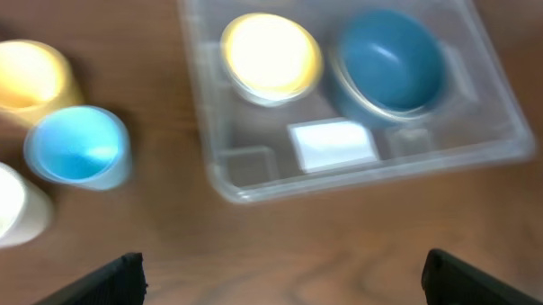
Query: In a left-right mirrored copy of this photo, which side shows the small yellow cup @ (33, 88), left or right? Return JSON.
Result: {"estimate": "right"}
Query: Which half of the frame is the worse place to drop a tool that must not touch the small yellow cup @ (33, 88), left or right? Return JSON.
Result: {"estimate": "left"}
